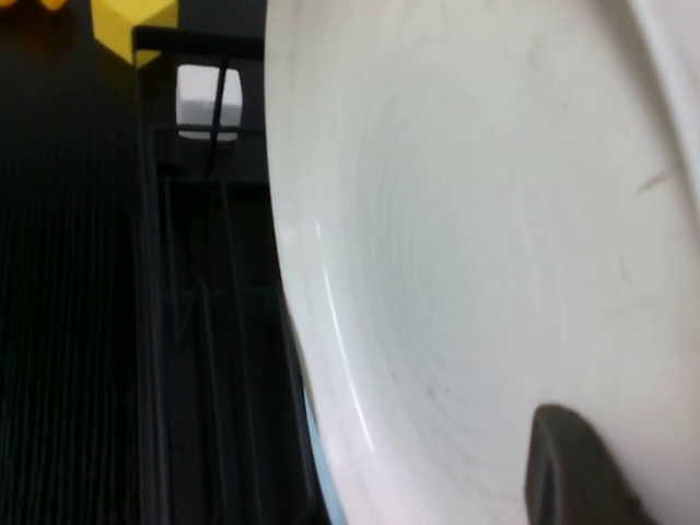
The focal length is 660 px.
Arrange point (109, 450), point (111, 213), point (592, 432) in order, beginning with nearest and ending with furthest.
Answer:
point (592, 432), point (109, 450), point (111, 213)

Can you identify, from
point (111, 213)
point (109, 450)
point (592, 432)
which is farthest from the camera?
point (111, 213)

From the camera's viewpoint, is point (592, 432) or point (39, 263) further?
point (39, 263)

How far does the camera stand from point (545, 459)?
0.342ft

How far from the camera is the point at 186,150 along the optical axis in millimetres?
393

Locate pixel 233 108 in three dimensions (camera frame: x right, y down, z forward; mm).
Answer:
(-67, -100, 393)

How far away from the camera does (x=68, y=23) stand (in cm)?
41.5

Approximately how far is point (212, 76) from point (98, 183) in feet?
0.296

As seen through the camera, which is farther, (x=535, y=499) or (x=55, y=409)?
(x=55, y=409)

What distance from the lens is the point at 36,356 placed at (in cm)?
31.9

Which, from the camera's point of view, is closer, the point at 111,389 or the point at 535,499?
the point at 535,499

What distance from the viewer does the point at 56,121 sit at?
0.380 meters

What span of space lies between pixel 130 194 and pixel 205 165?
4.6 cm

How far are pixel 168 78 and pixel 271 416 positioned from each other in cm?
22.5

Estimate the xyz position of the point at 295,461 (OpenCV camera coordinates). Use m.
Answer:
(-0.025, 0.089, 0.324)

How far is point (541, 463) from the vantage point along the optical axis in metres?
0.107

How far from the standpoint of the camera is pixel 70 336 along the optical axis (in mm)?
327

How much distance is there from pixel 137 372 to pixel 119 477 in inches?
1.96

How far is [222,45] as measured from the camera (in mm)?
268

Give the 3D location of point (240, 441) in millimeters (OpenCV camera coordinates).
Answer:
(-51, 79, 320)

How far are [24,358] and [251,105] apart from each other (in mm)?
202

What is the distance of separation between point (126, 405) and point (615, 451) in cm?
26.8

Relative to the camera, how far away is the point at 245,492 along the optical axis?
0.310m
